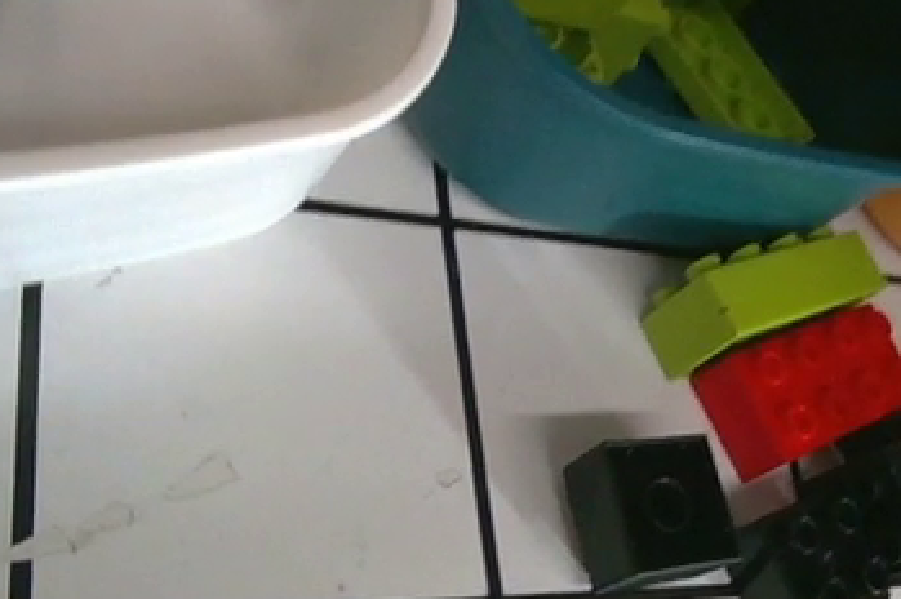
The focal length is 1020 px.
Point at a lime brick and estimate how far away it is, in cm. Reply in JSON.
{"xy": [742, 298], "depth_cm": 26.1}
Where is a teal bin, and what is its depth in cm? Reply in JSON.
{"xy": [558, 151], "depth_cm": 23.6}
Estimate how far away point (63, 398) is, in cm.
20.8
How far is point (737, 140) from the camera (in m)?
0.229
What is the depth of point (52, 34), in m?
0.237
